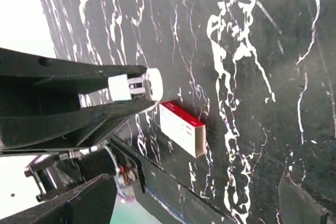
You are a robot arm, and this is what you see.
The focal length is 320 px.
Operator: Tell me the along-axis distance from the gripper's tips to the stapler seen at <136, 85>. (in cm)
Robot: I'd say 12.3 centimeters.
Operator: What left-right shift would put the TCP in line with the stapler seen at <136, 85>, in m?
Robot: Maybe 0.053 meters left.
